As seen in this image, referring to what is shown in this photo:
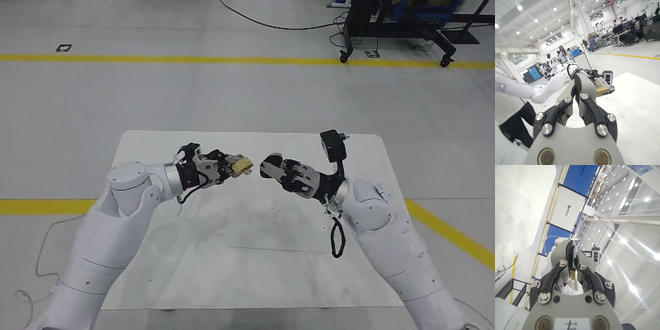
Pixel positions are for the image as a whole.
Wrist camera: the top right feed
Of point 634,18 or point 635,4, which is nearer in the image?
point 634,18

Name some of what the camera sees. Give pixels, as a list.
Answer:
- padlock [602, 90]
- silver shackle [611, 88]

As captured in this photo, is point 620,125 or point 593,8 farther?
point 593,8

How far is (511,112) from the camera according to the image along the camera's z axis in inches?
28.21

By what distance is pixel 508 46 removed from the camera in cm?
428.0

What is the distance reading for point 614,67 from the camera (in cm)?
251.8

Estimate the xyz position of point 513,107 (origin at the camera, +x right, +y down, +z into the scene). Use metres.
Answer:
(-0.692, 0.272, 0.741)

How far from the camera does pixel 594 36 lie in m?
5.68

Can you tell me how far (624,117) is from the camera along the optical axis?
360 mm

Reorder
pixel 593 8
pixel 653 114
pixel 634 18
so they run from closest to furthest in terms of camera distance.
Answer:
pixel 653 114 → pixel 634 18 → pixel 593 8

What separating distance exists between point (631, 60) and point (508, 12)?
15.985 ft

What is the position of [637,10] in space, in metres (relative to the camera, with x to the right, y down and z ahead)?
(4.066, -4.865, 4.477)

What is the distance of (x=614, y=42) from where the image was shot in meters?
5.04

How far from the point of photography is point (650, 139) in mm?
246

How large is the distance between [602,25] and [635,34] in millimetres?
3126

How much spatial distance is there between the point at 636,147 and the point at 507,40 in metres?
6.12

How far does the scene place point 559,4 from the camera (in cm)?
334.7

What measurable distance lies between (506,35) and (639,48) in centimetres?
641.6
